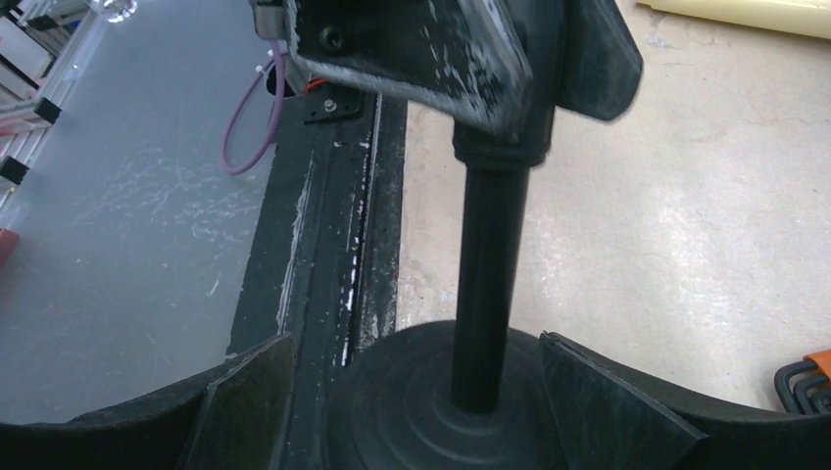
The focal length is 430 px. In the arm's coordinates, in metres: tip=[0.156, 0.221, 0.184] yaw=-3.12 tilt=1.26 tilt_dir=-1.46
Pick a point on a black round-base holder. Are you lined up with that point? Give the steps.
Black round-base holder: at (396, 426)
Going straight down, the gripper lands at: (427, 355)
Offset right in the image ~ -0.009 m
Offset up in the image ~ -0.025 m
Image right, in the arm's axes = (cos(yaw), sin(yaw)) = (cos(-3.12), sin(-3.12)) = (-1.000, -0.022)
Image up, in the arm's axes = (-sin(yaw), cos(yaw)) = (0.022, -1.000)
Move = offset right * image right + offset up * image up = -0.009 * (-1.000, -0.022) + (-0.025) * (0.022, -1.000) = (0.008, 0.025) m
Target = tip + move = (0.156, 0.221) + (0.008, 0.025) = (0.164, 0.246) m
Length of the move = sqrt(0.008**2 + 0.025**2) = 0.026 m
Lined up (within 0.02 m)? 0.026 >= 0.02, so no
